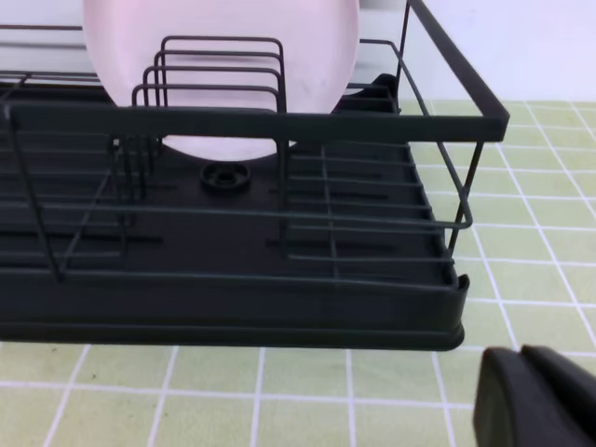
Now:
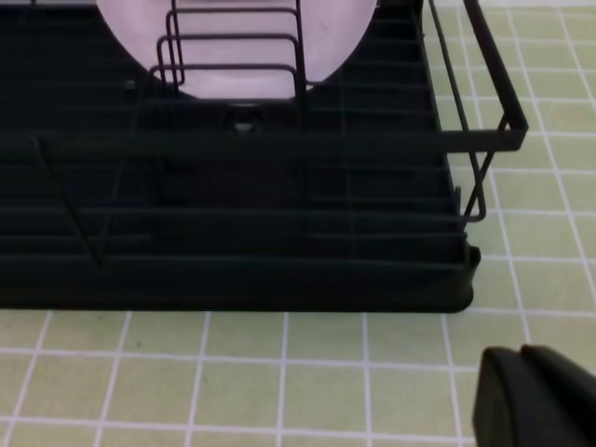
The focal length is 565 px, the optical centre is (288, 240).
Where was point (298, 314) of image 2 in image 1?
[275, 349]
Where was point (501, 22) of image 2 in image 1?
[472, 111]
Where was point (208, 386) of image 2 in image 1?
[169, 421]
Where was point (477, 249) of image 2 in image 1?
[465, 276]
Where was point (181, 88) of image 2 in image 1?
[164, 141]
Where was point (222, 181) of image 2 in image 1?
[199, 223]
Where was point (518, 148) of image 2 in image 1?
[499, 137]
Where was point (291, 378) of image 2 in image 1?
[265, 413]
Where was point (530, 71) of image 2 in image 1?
[503, 147]
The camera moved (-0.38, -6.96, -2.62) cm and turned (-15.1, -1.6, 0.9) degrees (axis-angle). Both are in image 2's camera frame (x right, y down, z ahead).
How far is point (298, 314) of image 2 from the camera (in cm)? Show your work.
Match in image 1: (275, 349)
Lens distortion: small
With the camera's turn undone = (275, 349) rotated by (15.1, 1.6, -0.9) degrees = (291, 199)
Shift in y = 199 - 314 = -115 px
Pixels from centre = 199 - 240 = -41 px
Depth = (focal length * move down - pixels from centre * move ahead) / shift = (565 * (-6.96) - (-41) * (-2.62)) / (-115) = (-3932.4 - 107.42) / (-115) = -4039.82 / (-115) = 35.1 cm
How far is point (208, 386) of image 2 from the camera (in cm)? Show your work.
Match in image 1: (169, 421)
Lens distortion: small
With the camera's turn undone = (169, 421) rotated by (15.1, 1.6, -0.9) degrees = (192, 267)
Shift in y = 267 - 386 = -119 px
Pixels from centre = 267 - 240 = 27 px
Depth = (focal length * move down - pixels from centre * move ahead) / shift = (565 * (-6.96) - 27 * (-2.62)) / (-119) = (-3932.4 - (-70.74)) / (-119) = -3861.66 / (-119) = 32.5 cm
